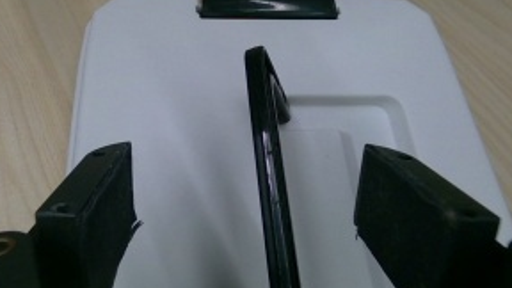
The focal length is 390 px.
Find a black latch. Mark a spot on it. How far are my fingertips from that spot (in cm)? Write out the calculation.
Where the fingertips would meet: at (238, 162), depth ≈ 11.2 cm
Black latch: at (267, 2), depth ≈ 18.8 cm
Forward = object depth − fingertip depth = 18.8 − 11.2 = 7.6 cm
Right of the fingertips ≈ 2.0 cm
Down from the fingertips ≈ -7.3 cm
Total distance = √(forward² + right² + down²) = √(7.6² + 2.0² + (-7.3)²) = 10.7 cm
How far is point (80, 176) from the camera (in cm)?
8.3
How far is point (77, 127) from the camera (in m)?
0.161
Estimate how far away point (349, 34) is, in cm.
18.8
